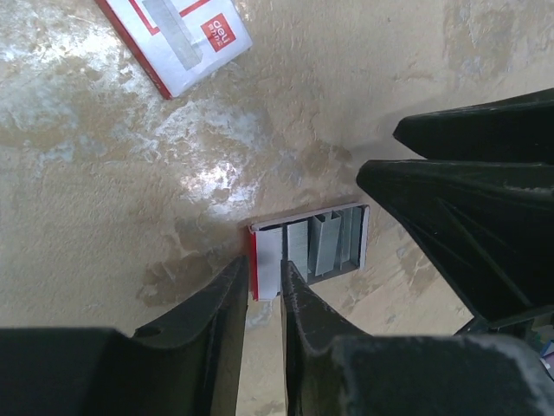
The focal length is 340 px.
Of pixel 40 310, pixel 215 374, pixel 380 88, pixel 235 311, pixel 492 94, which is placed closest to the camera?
pixel 215 374

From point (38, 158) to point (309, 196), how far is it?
11.7cm

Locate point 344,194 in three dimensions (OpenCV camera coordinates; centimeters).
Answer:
(3.5, -0.9, 19.0)

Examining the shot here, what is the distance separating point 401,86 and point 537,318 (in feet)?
0.435

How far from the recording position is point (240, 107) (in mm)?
146

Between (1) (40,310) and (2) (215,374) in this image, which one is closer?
(2) (215,374)

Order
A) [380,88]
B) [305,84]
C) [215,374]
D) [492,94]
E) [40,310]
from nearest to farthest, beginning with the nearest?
[215,374], [40,310], [305,84], [380,88], [492,94]

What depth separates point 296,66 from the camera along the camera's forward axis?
0.154m

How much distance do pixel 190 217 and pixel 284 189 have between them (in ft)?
0.159

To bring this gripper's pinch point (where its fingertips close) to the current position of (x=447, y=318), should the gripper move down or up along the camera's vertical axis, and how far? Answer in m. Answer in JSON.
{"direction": "down", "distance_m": 0.069}

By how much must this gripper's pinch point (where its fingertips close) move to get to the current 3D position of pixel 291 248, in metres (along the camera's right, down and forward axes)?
(0.013, -0.005, 0.023)

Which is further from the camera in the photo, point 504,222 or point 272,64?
point 272,64

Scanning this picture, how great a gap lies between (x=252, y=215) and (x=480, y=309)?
4.11 inches

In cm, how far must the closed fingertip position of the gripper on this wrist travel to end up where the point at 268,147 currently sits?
5.5

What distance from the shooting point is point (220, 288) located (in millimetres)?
106

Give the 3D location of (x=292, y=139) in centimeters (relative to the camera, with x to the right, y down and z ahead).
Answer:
(0.5, -3.5, 16.4)

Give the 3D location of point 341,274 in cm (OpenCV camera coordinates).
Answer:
(3.4, 3.6, 19.2)

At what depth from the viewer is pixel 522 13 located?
22.8 centimetres

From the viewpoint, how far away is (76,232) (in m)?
0.127

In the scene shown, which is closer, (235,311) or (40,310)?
(235,311)

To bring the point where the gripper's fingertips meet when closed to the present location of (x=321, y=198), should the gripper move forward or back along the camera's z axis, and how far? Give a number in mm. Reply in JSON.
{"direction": "forward", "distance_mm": 35}

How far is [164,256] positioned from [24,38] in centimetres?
9.0

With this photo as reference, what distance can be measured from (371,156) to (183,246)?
0.376ft

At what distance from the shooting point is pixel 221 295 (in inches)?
3.91

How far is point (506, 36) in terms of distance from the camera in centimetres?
22.6

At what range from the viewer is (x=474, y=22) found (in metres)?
0.206

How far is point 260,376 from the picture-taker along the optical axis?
0.645ft
